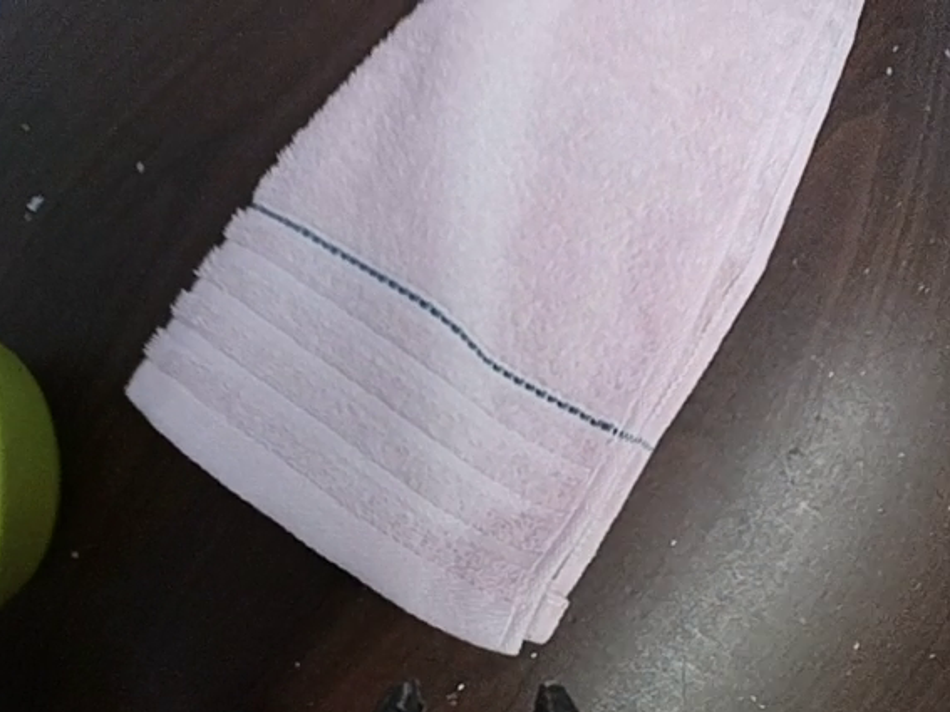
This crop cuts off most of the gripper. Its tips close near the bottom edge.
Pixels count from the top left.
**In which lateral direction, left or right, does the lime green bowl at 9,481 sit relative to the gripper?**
My answer: left.

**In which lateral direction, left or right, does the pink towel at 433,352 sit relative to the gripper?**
My answer: left.

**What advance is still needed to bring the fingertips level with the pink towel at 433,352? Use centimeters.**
10 centimeters along the approach axis.

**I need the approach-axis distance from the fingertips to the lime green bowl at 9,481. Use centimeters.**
Roughly 4 centimeters ahead of the tips.

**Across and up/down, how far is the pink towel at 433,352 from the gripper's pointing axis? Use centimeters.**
Move the gripper 1 centimeter to the left and 4 centimeters up.

